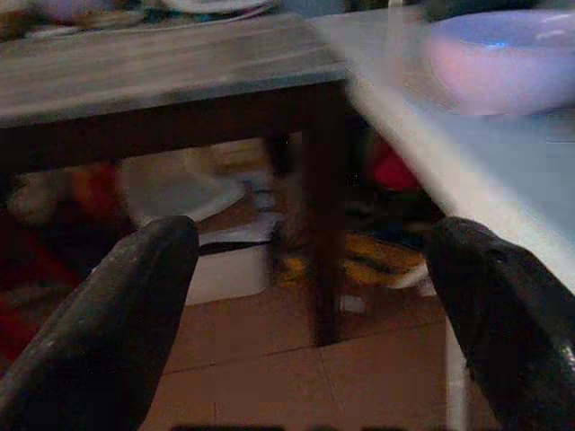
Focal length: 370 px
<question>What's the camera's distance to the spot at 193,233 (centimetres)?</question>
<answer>The camera is 9.9 cm from the spot at 193,233.</answer>
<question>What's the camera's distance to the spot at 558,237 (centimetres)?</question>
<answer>The camera is 22.2 cm from the spot at 558,237.</answer>
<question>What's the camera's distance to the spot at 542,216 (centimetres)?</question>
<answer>The camera is 23.6 cm from the spot at 542,216.</answer>
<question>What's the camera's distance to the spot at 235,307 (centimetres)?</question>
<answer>The camera is 100.1 cm from the spot at 235,307.</answer>
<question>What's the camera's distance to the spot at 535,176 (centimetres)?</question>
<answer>The camera is 26.7 cm from the spot at 535,176.</answer>
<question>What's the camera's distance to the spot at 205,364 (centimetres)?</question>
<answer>The camera is 88.8 cm from the spot at 205,364.</answer>
